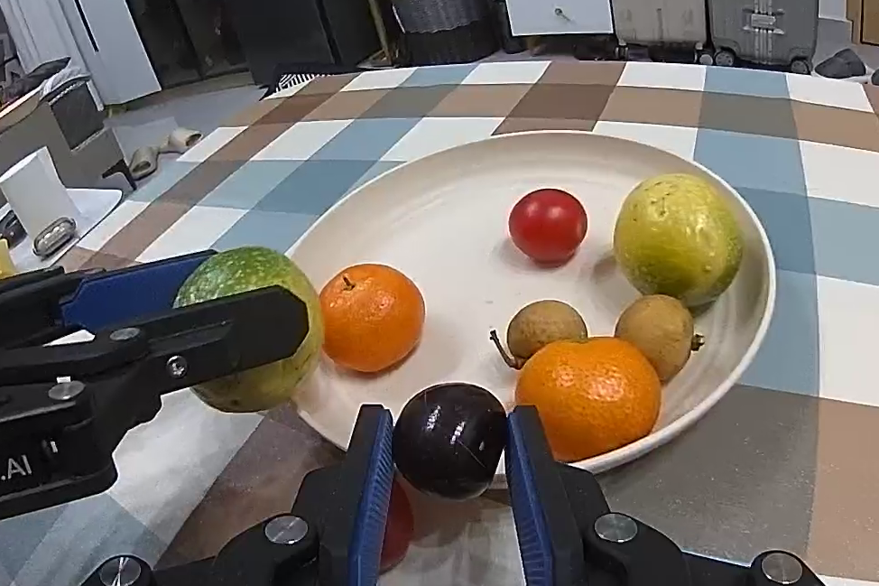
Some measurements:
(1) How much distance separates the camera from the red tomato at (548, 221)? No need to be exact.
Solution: Estimated at 22 cm.
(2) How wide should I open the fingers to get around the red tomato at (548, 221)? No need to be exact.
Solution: Maybe 3 cm.
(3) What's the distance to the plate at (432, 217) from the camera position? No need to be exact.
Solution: Estimated at 28 cm.
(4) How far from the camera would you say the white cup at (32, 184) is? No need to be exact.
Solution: I'd estimate 63 cm.
